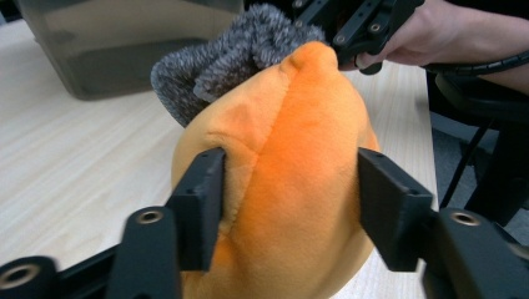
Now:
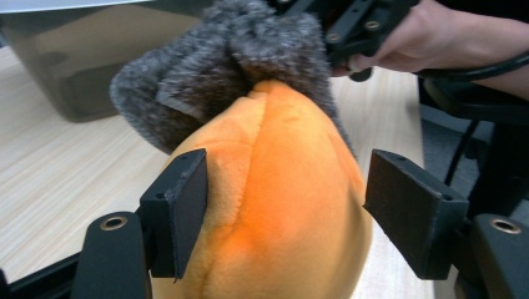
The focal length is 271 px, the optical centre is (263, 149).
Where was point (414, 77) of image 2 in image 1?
[423, 71]
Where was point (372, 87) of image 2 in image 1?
[382, 80]
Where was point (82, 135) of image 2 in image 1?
[91, 113]
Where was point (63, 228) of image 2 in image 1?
[71, 203]
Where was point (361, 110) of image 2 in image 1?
[371, 102]
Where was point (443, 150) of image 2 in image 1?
[444, 153]
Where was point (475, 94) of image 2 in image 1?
[489, 90]
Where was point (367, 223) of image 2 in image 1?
hidden
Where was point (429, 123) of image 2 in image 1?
hidden
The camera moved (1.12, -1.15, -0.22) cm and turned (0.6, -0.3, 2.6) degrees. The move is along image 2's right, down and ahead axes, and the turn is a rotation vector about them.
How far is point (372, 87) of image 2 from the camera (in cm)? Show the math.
Same point in image 1: (382, 80)
Lens distortion: small
With the camera's turn undone = (382, 80) rotated by (-0.6, 0.3, -2.6) degrees = (380, 78)
Disparity in y = 78 - 87 = -9 px, too small to triangulate
Estimated depth ~ 38.4 cm
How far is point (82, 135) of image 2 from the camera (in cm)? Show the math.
Same point in image 1: (91, 113)
Lens distortion: small
With the camera's turn undone = (91, 113) rotated by (-0.6, 0.3, -2.6) degrees = (92, 124)
Disparity in y = 124 - 135 = -11 px
Pixels from centre = 124 - 149 = -25 px
Depth = (focal length * move down - pixels from centre * move ahead) / disparity = (271 * (-1.15) - (-25) * (-0.22)) / (-11) = (-311.65 - 5.5) / (-11) = -317.15 / (-11) = 28.8 cm
